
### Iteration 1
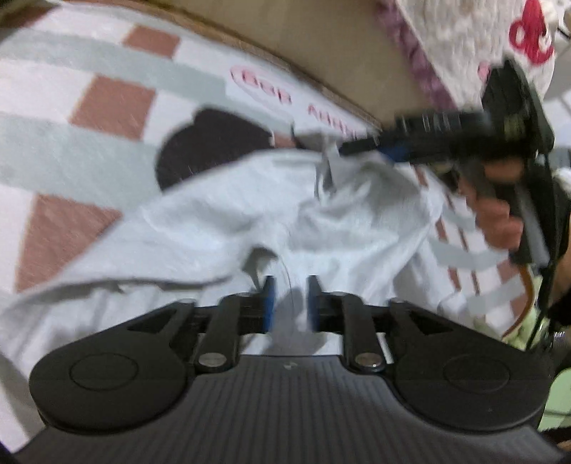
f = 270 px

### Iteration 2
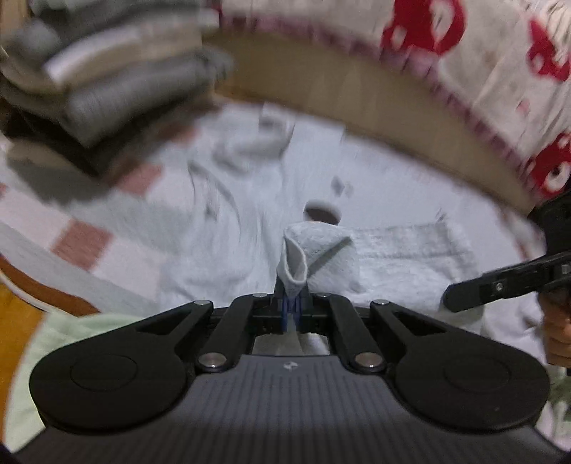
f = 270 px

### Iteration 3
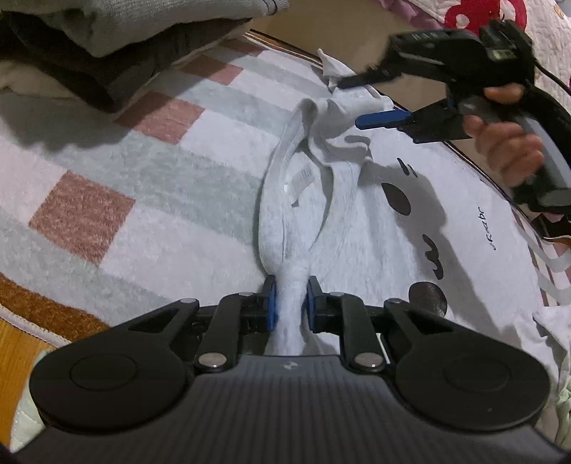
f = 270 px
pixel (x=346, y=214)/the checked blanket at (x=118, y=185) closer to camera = The checked blanket at (x=118, y=185).
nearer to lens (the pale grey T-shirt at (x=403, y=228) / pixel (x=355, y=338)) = Pixel (x=355, y=338).
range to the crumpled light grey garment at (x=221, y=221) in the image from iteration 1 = 16 cm.
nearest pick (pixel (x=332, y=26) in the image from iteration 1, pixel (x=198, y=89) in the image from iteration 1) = Pixel (x=198, y=89) in the image from iteration 1.
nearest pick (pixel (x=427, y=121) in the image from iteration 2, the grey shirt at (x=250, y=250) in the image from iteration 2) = The grey shirt at (x=250, y=250) in the image from iteration 2.
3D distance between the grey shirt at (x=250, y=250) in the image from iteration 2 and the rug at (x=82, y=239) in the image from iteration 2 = 19 cm.
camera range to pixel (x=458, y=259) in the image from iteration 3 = 28 cm.
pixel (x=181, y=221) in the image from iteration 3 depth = 18 cm.
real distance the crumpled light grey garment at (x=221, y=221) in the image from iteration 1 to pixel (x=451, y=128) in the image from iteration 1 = 17 cm.
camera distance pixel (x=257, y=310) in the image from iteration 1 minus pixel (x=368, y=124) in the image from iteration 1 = -40 cm.
